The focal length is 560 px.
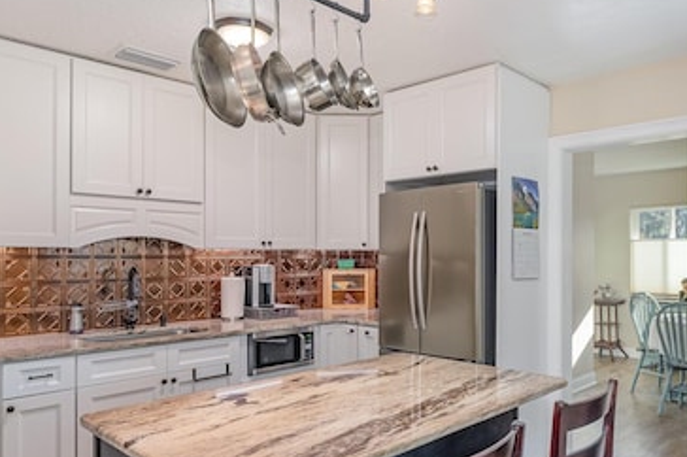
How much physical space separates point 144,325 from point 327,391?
7.40 ft

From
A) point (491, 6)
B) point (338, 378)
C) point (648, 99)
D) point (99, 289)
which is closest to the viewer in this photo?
point (338, 378)

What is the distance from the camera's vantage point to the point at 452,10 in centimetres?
255

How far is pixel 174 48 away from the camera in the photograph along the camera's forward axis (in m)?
3.20

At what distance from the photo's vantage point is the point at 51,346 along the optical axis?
9.69ft

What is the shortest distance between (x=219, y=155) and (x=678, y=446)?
3707 mm

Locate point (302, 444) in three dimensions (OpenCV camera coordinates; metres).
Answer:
(-0.09, 0.51, 1.32)

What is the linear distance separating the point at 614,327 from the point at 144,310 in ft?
19.4

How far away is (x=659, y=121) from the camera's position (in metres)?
3.00

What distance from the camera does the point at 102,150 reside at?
3.40 m

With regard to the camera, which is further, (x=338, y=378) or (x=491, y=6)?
(x=491, y=6)

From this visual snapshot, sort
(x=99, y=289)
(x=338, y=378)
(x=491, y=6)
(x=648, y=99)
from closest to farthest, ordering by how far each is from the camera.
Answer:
(x=338, y=378), (x=491, y=6), (x=648, y=99), (x=99, y=289)

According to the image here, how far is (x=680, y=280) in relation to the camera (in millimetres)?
6505

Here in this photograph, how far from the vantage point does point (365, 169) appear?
14.0 ft

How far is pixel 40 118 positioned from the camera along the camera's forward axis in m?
3.21

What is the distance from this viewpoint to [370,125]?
4.29 metres

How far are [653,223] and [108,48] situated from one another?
6.45 m

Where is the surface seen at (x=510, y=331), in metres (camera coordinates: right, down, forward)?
(0.99, 0.61, 3.17)

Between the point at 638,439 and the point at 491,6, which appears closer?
the point at 491,6

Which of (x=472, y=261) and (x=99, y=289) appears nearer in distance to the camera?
(x=472, y=261)

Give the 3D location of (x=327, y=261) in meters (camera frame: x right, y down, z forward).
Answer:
(-0.11, 0.28, 4.68)

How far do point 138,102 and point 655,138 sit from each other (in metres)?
3.06

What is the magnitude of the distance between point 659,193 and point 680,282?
1151mm
